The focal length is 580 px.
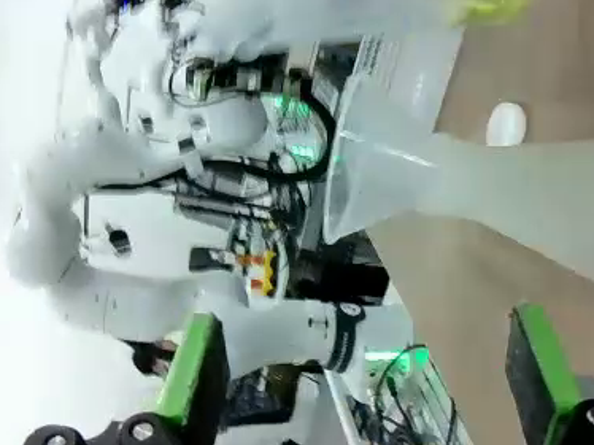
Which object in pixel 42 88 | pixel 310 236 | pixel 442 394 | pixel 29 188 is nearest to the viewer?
pixel 29 188

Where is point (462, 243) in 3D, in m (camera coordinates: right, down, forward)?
(0.180, 0.025, 0.609)

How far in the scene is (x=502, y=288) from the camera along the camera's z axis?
0.524m

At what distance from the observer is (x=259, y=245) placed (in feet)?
8.663

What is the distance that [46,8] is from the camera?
13.028 ft

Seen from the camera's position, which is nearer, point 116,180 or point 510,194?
point 510,194

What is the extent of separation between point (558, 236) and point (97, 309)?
2.424 feet

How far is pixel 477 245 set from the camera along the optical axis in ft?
1.902

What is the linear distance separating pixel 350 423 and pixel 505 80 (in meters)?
0.787

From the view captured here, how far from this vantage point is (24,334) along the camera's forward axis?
321.2 cm

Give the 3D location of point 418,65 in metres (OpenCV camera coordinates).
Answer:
(0.153, -0.197, 0.695)

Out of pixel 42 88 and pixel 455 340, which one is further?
pixel 42 88

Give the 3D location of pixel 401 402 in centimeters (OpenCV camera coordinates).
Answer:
(17.8, 31.9, 96.6)

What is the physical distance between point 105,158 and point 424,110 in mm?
458

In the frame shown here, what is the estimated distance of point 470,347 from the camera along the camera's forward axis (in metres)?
0.562

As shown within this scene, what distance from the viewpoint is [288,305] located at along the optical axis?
97.6 centimetres

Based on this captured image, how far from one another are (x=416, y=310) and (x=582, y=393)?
0.612 meters

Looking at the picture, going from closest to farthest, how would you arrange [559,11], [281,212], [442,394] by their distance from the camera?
[559,11], [442,394], [281,212]

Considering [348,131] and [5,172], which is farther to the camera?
[5,172]

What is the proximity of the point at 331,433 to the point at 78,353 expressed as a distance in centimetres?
245.3

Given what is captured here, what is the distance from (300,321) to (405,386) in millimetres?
218

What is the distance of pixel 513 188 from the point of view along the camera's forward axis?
0.311m

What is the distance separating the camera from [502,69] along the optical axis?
57.3 centimetres
